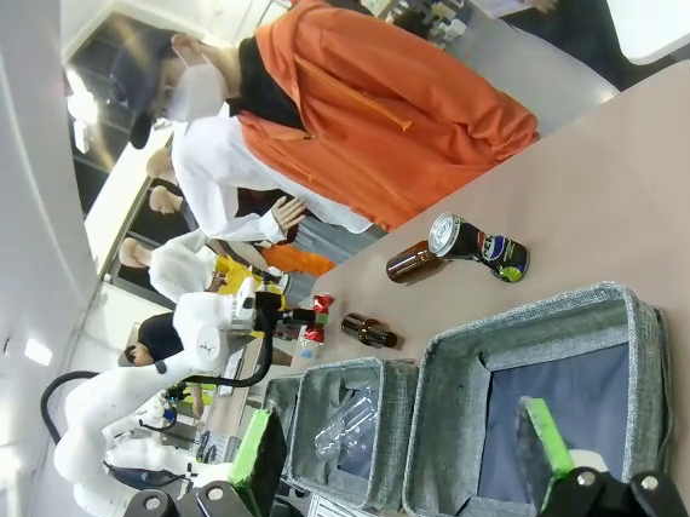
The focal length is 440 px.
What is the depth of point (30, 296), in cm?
295.6
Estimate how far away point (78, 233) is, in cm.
381.5
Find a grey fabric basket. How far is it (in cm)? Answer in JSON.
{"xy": [323, 381], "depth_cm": 83.7}
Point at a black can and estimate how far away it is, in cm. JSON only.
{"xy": [453, 239], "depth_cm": 51.6}
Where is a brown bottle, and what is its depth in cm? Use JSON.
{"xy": [413, 263], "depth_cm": 77.2}
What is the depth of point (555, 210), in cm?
55.8
